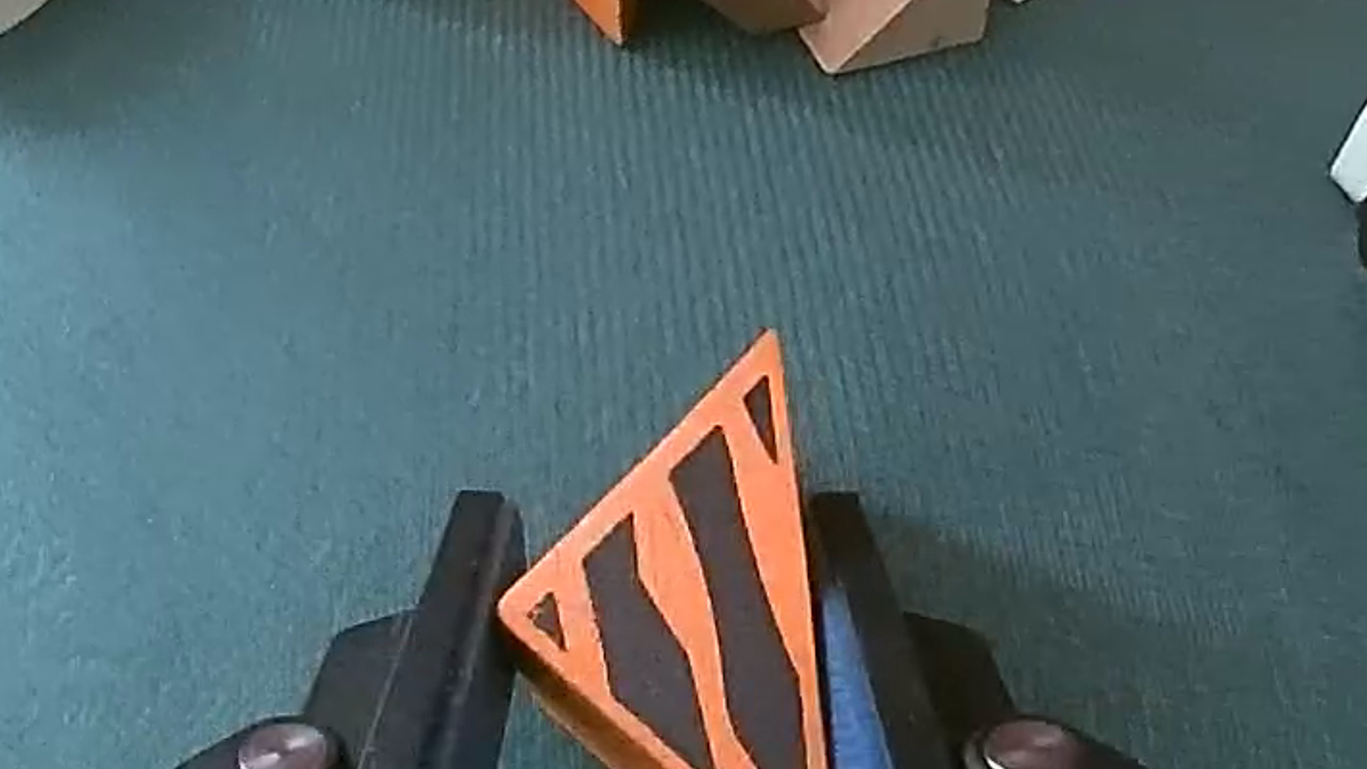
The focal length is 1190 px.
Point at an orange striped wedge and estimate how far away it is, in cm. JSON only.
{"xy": [693, 627], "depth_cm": 9.8}
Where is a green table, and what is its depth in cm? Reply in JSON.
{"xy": [83, 308], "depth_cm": 15.7}
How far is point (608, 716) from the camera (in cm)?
9.3
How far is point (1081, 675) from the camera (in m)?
0.122
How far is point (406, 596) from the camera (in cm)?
13.1
